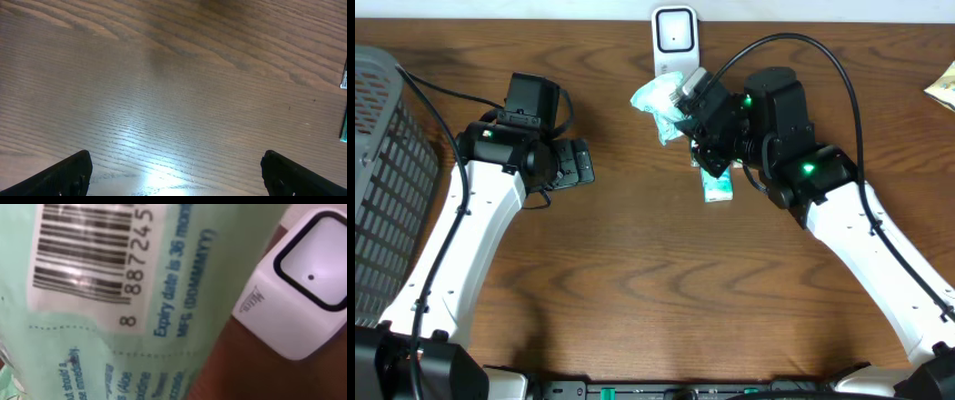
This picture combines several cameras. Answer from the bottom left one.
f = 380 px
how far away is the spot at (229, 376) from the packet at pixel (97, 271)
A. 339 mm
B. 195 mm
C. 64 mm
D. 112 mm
A
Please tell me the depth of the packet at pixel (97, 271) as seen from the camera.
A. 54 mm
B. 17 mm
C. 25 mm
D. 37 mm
A
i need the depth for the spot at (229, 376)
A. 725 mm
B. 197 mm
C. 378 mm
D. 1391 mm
C
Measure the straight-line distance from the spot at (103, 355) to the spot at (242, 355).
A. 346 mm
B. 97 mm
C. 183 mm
A
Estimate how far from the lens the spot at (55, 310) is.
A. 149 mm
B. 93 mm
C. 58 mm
C
